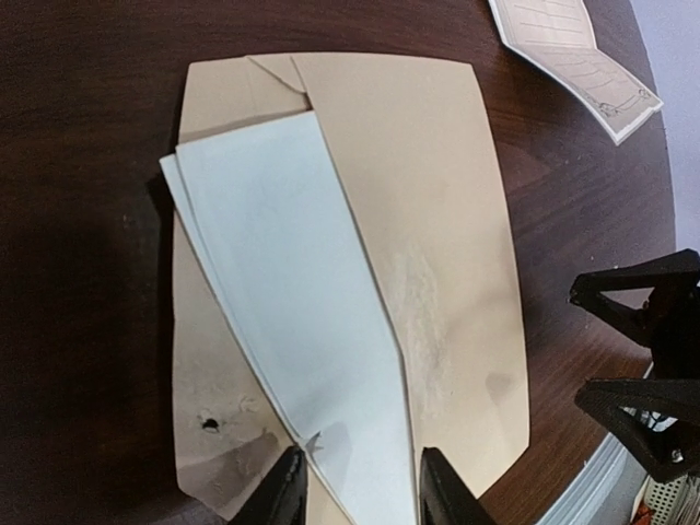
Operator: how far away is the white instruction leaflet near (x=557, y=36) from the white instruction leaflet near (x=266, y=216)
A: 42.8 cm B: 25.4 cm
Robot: B
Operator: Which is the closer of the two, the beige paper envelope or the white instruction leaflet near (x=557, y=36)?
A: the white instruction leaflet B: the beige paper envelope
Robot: B
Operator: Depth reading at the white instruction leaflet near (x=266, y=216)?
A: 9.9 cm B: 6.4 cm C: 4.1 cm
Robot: A
